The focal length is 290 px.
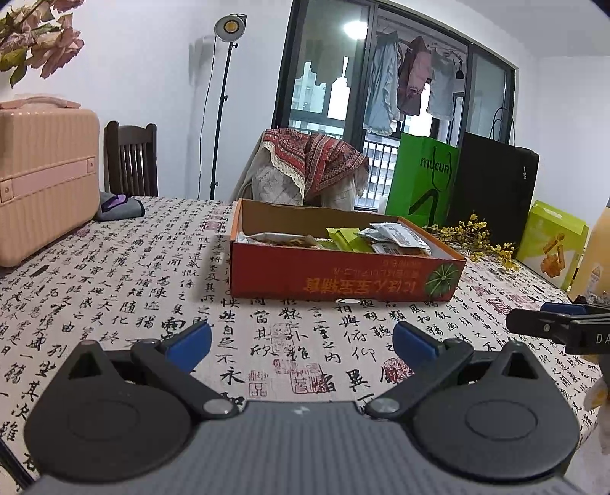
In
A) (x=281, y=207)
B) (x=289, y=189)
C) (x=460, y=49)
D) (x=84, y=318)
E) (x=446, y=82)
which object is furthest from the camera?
(x=446, y=82)

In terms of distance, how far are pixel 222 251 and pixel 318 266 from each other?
7.69 inches

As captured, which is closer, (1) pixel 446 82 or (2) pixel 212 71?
(2) pixel 212 71

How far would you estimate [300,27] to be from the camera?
1650 millimetres

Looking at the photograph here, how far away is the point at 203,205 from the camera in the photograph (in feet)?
2.318

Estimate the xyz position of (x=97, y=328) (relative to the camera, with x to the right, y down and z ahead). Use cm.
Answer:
(-20.5, 7.4, 22.5)

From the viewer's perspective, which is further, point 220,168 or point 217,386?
point 220,168

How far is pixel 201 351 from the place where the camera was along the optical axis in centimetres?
12.1

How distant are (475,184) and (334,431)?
33.14 inches

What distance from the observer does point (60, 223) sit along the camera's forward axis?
0.361 metres

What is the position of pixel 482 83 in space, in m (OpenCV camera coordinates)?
(1.796, -1.703, 2.046)

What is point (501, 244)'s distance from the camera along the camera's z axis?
694 mm

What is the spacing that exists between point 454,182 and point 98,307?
86.4 centimetres

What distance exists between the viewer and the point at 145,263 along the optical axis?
0.365m

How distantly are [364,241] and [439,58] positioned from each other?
3.309 metres

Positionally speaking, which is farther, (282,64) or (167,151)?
(282,64)

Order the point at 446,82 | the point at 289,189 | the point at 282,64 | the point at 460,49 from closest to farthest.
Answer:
the point at 289,189, the point at 282,64, the point at 460,49, the point at 446,82

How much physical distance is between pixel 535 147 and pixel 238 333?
11.120 ft

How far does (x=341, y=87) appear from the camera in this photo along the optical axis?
201.0 centimetres

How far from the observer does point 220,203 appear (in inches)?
28.88

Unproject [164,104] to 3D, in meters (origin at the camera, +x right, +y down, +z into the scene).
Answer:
(-0.702, -0.758, 1.176)

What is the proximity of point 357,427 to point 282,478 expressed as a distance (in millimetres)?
21

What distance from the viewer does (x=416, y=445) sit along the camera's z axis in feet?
0.149
